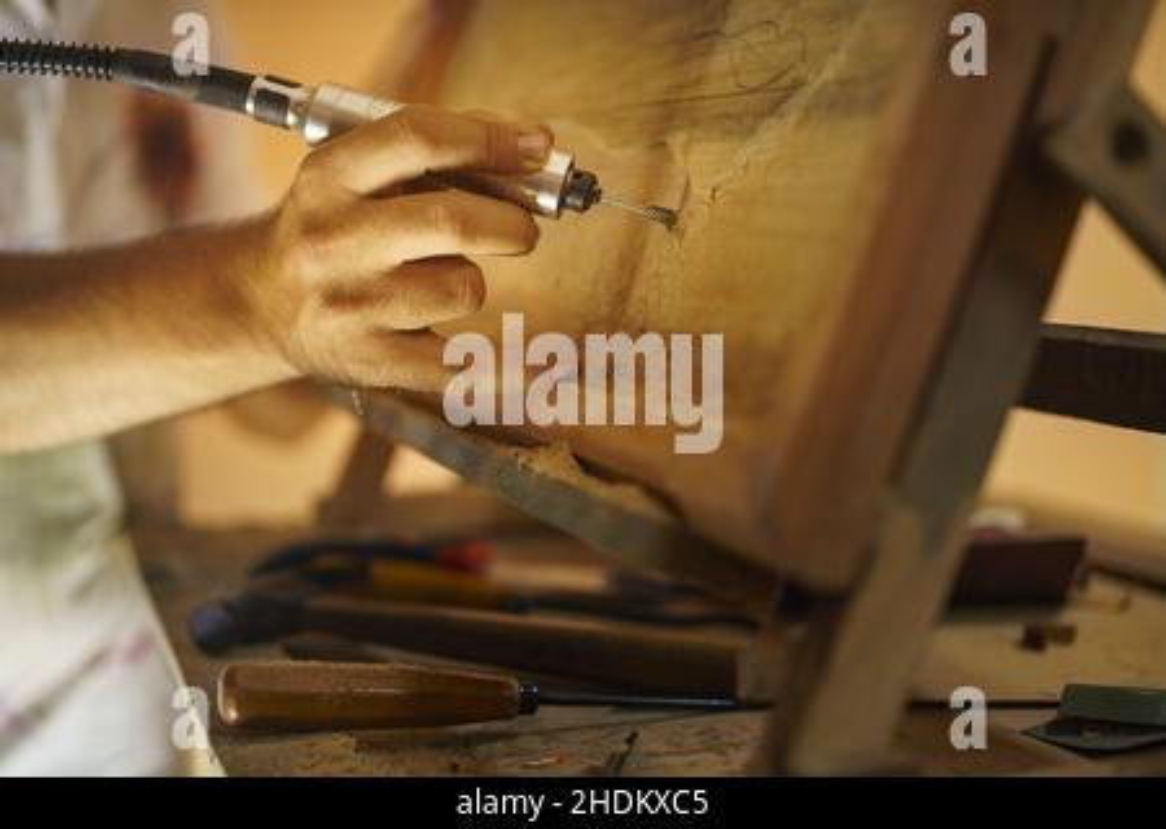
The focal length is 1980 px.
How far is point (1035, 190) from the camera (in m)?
0.656
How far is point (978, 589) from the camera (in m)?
1.080
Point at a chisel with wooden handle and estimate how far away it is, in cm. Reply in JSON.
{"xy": [400, 698], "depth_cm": 80.8}
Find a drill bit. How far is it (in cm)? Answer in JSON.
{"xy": [643, 211], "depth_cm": 79.4}
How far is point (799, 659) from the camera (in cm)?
67.9
